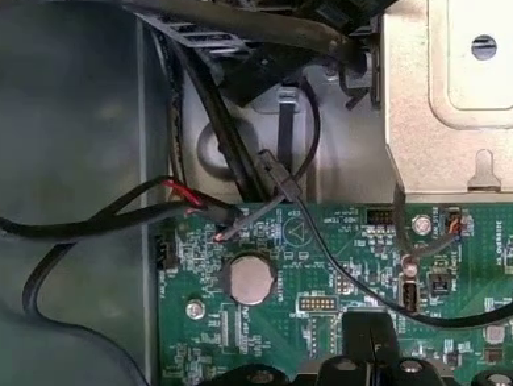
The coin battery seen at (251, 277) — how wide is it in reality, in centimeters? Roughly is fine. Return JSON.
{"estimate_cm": 2}
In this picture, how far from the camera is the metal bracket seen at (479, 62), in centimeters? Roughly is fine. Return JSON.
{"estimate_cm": 13}
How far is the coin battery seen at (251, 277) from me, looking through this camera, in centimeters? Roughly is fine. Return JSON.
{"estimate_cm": 21}
